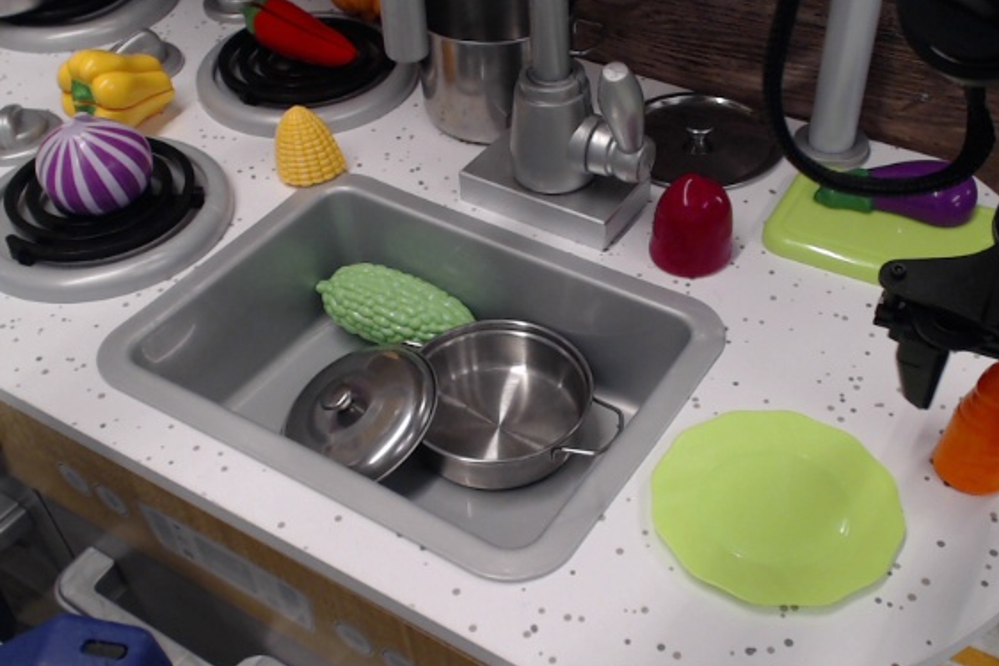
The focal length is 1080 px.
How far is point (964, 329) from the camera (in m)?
0.39
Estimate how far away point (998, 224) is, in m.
0.34
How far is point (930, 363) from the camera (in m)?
0.40
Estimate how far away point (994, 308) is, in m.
0.37
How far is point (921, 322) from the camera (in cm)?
39.3
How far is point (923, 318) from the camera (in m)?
0.39
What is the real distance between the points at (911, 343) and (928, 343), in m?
0.007
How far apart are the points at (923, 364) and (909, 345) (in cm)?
1.2
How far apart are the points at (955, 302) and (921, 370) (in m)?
0.04
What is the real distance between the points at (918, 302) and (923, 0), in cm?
17.9
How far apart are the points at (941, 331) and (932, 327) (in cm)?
0.5
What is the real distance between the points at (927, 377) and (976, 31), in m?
0.21
